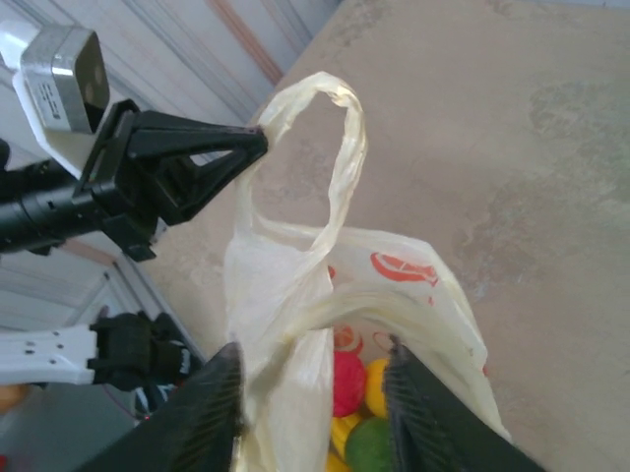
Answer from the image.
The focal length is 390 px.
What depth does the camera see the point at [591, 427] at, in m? I'd estimate 0.341 m.
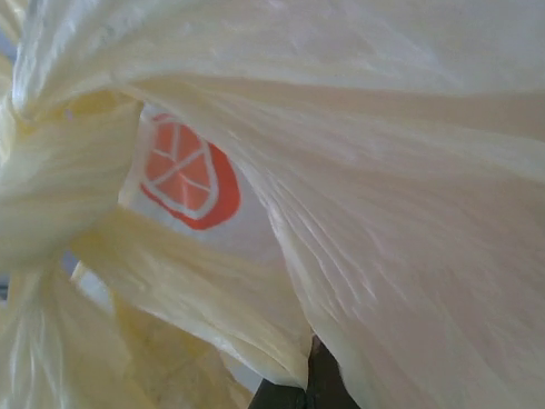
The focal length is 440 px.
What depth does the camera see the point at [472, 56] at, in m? I'd estimate 0.125 m.
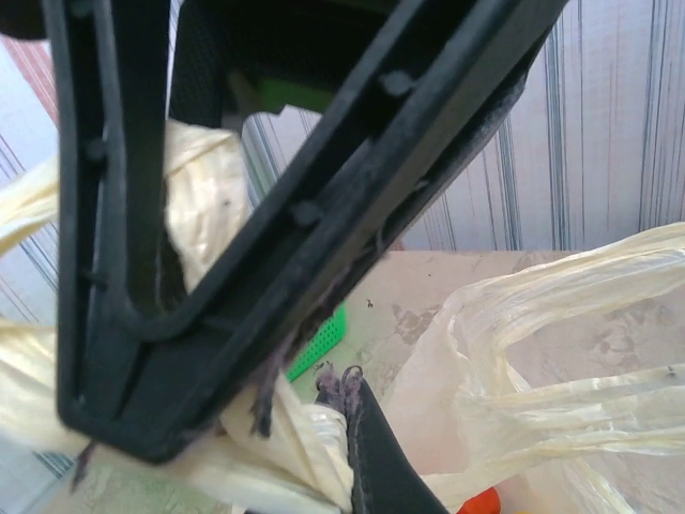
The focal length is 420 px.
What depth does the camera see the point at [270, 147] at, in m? I'd estimate 0.837 m.
